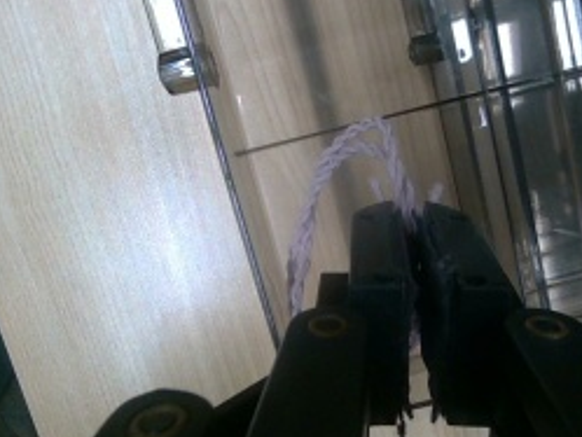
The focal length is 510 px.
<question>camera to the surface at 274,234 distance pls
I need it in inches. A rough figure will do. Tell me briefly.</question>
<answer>The camera is separated from the surface at 274,234 by 9 inches.</answer>
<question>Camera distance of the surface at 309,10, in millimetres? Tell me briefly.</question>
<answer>Relative to the camera, the surface at 309,10 sits at a depth of 205 millimetres.</answer>
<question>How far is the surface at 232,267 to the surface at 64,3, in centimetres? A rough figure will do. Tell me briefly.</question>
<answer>Going straight from the surface at 232,267 to the surface at 64,3 covers 12 centimetres.</answer>
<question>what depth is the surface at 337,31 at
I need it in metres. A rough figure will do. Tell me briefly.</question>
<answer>The surface at 337,31 sits 0.21 metres from the camera.</answer>
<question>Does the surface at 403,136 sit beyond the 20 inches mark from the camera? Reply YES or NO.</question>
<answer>NO</answer>
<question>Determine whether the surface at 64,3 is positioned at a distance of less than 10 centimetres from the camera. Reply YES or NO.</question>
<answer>NO</answer>
